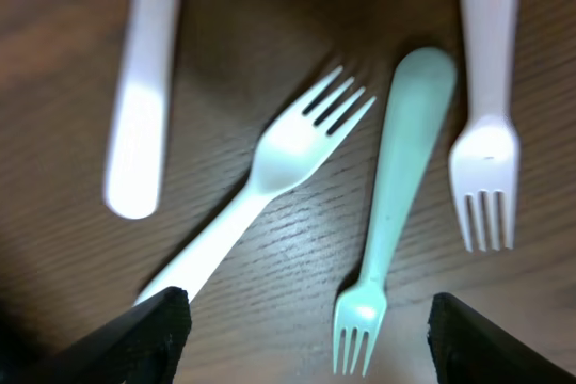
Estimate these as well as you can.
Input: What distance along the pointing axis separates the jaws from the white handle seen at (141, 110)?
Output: approx. 2.6 inches
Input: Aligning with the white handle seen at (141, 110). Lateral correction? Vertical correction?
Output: left 2.6 inches, up 1.7 inches
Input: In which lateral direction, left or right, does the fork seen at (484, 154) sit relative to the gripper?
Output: right
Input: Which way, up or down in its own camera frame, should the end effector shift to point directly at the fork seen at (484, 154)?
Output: up
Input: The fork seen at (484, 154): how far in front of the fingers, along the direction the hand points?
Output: approx. 2.5 inches
